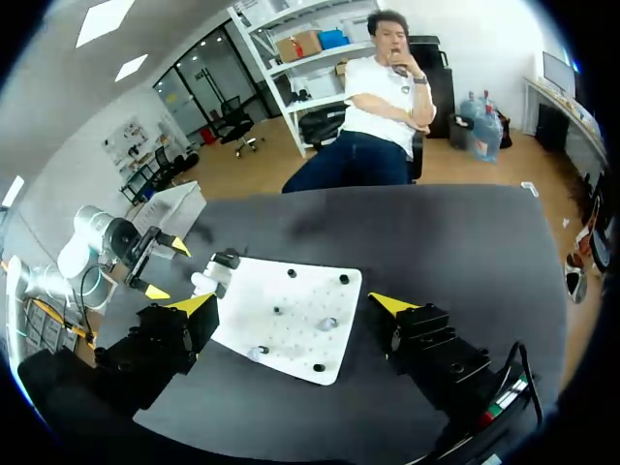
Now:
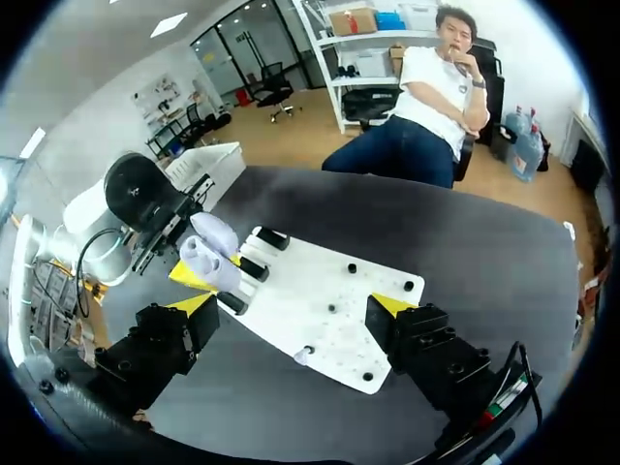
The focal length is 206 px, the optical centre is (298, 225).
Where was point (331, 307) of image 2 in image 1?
[276, 309]
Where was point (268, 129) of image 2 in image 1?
[234, 164]
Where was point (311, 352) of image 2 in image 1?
[264, 351]
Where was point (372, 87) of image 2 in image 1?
[326, 107]
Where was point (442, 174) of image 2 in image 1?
[396, 175]
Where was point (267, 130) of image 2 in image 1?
[233, 165]
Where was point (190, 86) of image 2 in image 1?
[156, 129]
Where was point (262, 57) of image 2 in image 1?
[221, 93]
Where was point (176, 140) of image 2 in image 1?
[149, 185]
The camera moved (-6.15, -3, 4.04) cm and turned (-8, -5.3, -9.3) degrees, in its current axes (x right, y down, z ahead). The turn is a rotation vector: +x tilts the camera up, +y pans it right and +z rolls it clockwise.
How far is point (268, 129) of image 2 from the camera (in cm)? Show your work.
In image 1: (234, 164)
Lens distortion: too large to triangulate
Depth by eye ≈ 256.3 cm
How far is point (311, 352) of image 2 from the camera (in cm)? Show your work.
In image 1: (264, 351)
Lens distortion: too large to triangulate
Depth by eye ≈ 21.4 cm
